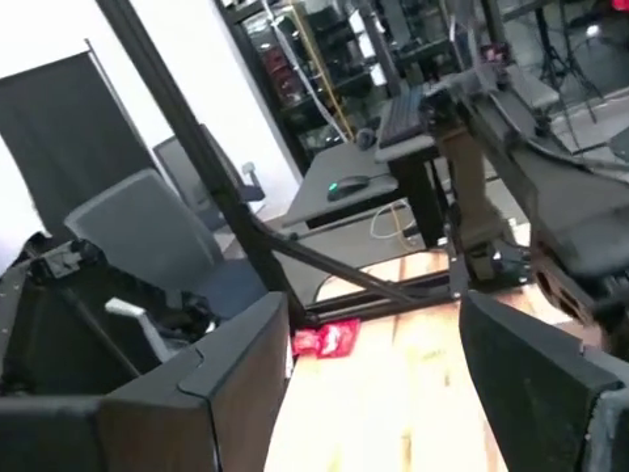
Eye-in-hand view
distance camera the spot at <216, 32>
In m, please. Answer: 3.346 metres
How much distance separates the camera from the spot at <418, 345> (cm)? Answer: 67.2 centimetres
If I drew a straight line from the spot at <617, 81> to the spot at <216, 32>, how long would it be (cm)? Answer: 306.1 centimetres
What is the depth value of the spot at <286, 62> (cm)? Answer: 353.0 centimetres
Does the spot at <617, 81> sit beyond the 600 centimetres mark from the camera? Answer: no
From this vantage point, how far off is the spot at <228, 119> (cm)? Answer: 342.9 centimetres
